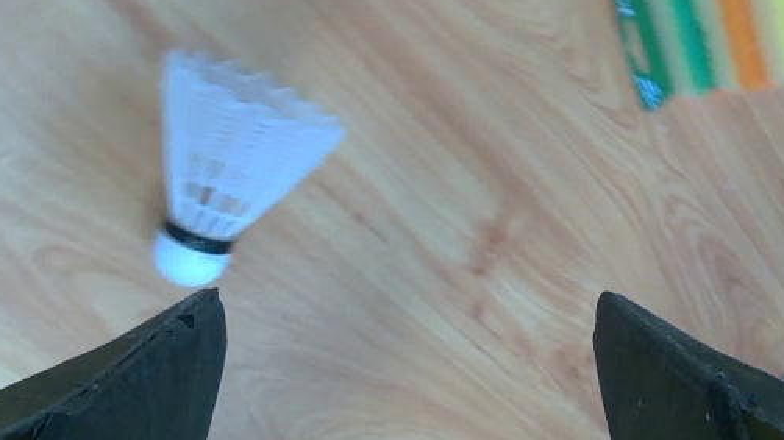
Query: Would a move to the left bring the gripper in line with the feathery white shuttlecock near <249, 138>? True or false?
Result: true
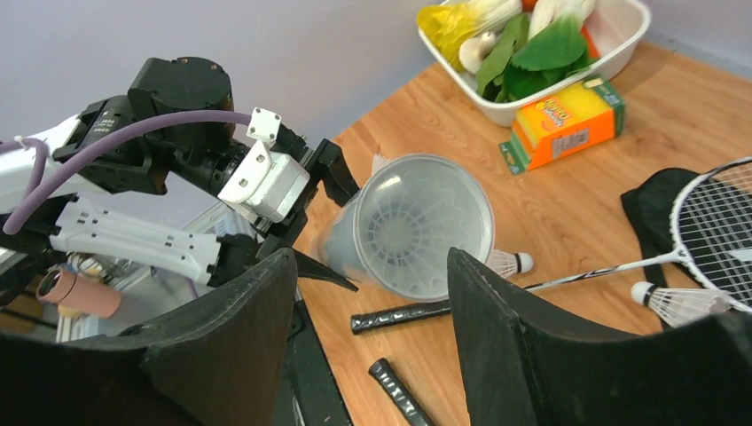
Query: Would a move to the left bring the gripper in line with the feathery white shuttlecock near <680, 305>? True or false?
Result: false
